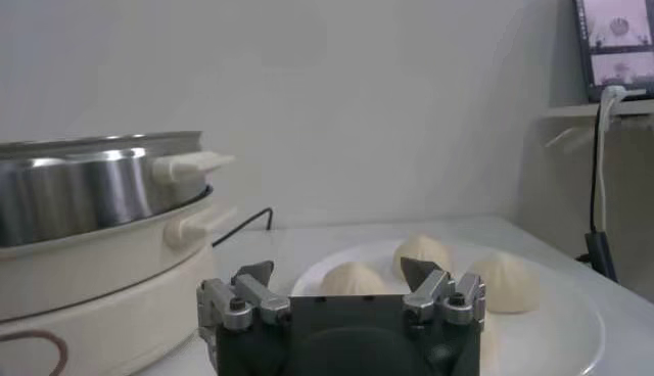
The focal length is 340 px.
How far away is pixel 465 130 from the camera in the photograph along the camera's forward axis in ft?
2.302

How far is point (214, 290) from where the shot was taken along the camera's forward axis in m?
0.163

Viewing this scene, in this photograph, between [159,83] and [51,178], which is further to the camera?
[159,83]

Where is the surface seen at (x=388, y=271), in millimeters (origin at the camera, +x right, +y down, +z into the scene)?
(85, 110, 480)

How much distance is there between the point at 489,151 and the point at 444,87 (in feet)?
0.551

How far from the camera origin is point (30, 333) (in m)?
0.249

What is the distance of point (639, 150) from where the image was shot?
664 mm

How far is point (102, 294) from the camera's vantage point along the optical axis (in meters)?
0.276

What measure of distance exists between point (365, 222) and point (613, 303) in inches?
17.12

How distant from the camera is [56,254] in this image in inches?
9.95

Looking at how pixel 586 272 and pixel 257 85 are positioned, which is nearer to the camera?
pixel 586 272

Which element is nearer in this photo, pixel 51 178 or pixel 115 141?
pixel 51 178

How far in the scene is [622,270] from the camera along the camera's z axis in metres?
0.734

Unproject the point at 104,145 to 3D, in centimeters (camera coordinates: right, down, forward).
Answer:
(-18.4, -4.0, 27.2)

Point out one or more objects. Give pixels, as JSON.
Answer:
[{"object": "baozi", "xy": [353, 277]}]

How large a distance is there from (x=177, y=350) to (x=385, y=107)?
55.6cm

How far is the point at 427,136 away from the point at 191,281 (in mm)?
541

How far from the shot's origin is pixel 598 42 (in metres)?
0.602
